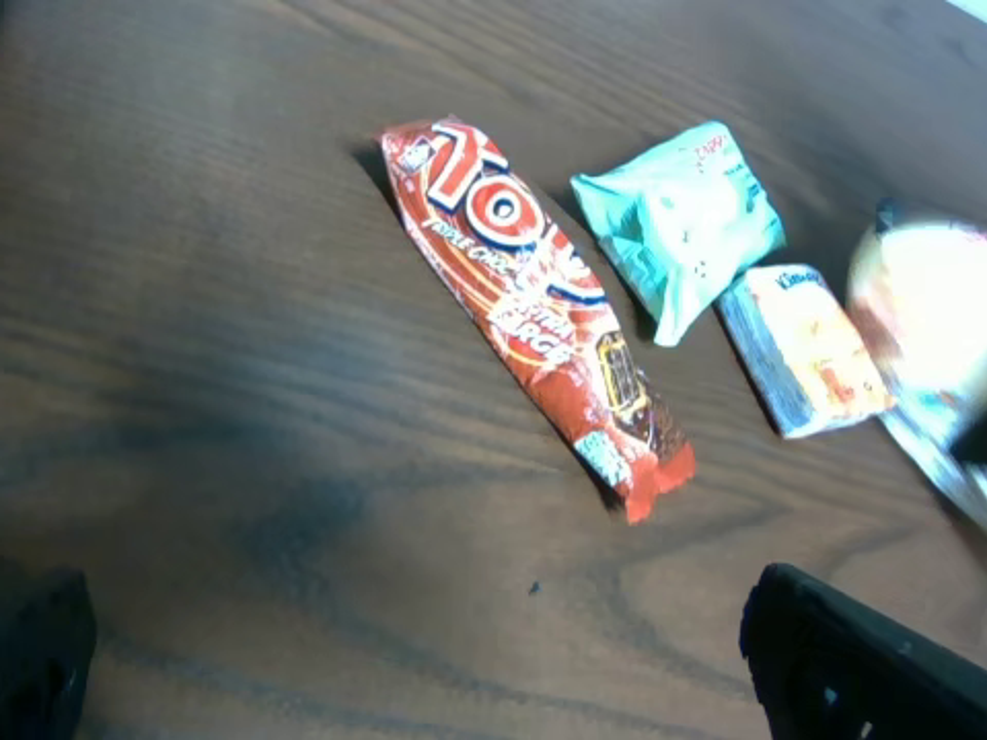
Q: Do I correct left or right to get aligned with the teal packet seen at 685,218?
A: right
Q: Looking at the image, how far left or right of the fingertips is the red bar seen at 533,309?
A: right: 4.6 cm
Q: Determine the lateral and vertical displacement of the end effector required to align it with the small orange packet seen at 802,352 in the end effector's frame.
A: right: 17.1 cm / down: 4.5 cm
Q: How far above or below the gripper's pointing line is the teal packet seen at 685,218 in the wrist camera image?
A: up: 0.7 cm
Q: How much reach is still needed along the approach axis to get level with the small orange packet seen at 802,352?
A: around 18.7 cm
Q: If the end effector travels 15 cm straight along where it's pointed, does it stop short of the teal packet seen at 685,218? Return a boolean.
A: true
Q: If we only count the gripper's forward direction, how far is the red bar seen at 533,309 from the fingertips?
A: around 14.9 cm
